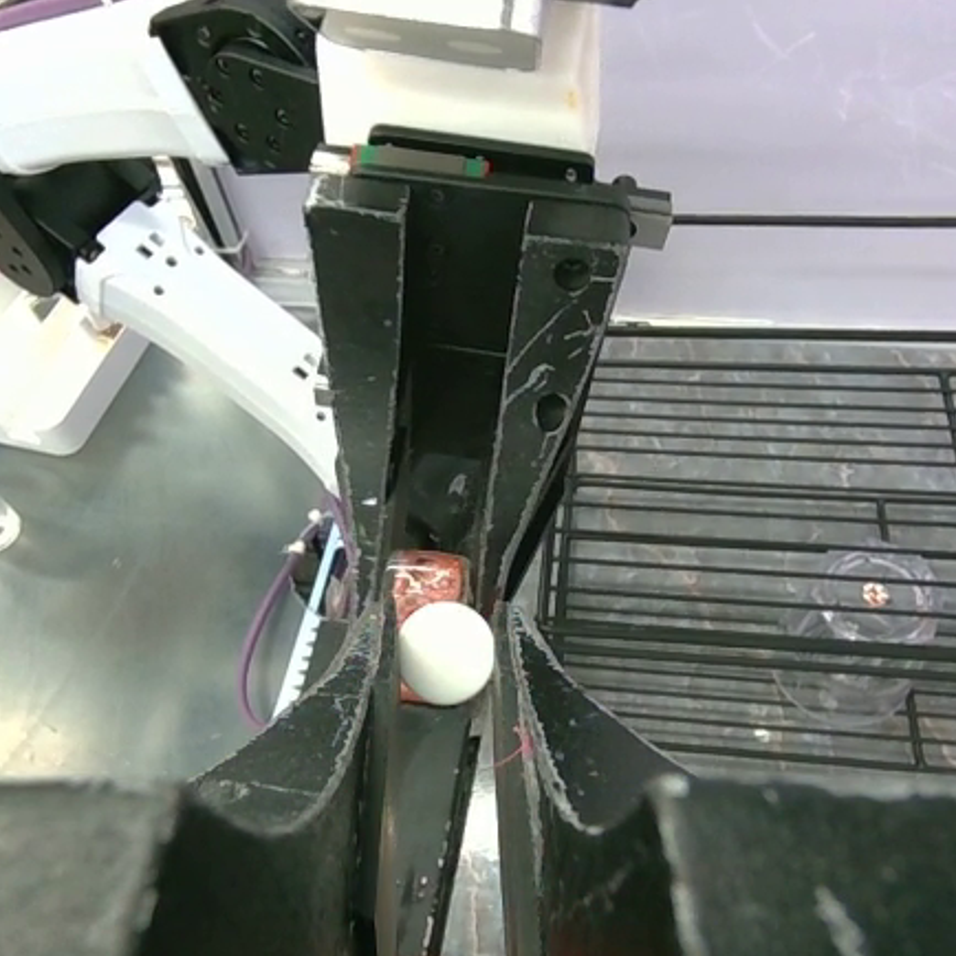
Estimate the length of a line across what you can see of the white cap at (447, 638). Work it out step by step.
Real span ≈ 1.5 cm
Edge pixels: (447, 602), (447, 703)
Span in pixels = 703 - 602 = 101 px
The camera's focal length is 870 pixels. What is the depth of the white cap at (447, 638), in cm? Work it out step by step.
Depth = focal length · real span / span in pixels = 870 · 1.5 / 101 = 12.9 cm
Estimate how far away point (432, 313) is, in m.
0.209
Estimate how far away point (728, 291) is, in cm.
75.7
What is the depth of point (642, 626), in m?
0.565
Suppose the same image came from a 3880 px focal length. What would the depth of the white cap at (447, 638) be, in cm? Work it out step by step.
Depth = focal length · real span / span in pixels = 3880 · 1.5 / 101 = 57.6 cm
